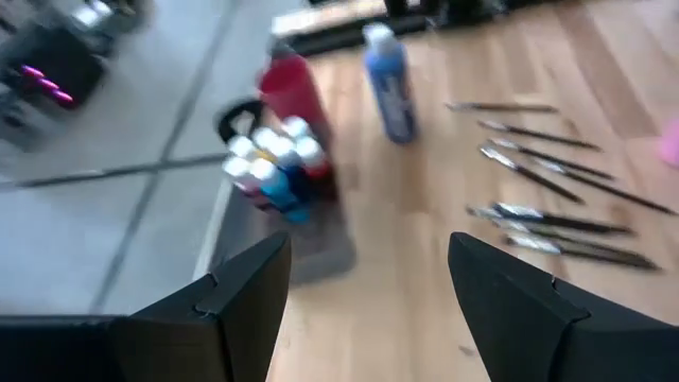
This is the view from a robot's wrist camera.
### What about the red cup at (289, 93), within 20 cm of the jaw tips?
No

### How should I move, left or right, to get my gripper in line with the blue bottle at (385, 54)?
Right, no doubt.

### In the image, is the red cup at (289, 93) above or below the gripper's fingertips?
In the image, the red cup at (289, 93) is above the gripper's fingertips.

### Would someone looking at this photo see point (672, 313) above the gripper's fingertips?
No.

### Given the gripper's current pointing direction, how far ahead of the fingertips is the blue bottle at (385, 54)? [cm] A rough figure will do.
33 cm more.

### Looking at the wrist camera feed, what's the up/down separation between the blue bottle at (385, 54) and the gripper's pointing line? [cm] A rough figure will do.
Around 7 cm up, I think.

